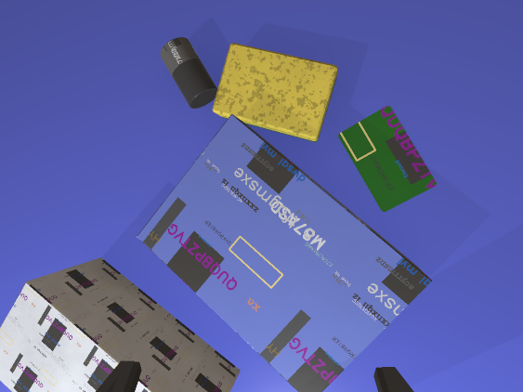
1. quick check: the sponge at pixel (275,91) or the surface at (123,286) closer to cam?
The sponge at pixel (275,91), it seems.
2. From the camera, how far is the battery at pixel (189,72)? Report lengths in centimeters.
It's about 32.4 cm away.
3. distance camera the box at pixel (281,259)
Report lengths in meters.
The depth is 0.289 m.
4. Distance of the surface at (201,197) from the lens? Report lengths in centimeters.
Maybe 30.1 cm.
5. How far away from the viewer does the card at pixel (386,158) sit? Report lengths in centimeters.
About 32.3 cm.
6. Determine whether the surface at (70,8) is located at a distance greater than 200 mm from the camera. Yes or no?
Yes.
